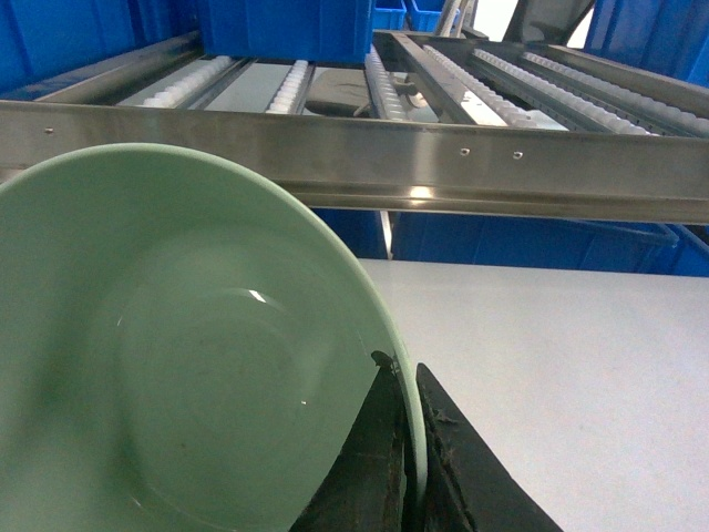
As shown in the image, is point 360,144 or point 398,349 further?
point 360,144

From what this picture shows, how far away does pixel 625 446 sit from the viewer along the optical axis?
402 mm

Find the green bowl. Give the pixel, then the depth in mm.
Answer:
(188,366), 129 mm

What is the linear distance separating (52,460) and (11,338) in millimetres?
36

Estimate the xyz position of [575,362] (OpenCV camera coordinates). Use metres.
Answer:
(0.224, 0.093, 0.471)

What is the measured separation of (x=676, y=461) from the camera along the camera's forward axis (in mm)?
395

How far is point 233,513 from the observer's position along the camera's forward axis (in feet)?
0.414

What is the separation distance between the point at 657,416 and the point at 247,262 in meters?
0.462

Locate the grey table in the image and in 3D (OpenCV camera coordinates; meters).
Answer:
(554,366), at (0.199, 0.095, 0.466)

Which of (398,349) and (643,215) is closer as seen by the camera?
(398,349)

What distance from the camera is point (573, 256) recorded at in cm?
82.3

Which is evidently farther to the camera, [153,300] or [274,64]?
[274,64]

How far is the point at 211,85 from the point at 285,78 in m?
0.127

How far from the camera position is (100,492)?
12.5cm

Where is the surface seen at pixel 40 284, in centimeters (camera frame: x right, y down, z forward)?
(-8.2, 0.2, 11.1)

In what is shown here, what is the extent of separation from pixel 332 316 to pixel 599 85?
3.391ft

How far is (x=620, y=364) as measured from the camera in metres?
0.476

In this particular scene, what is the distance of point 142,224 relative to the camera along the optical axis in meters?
0.112

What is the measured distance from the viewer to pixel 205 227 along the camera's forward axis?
0.381 feet
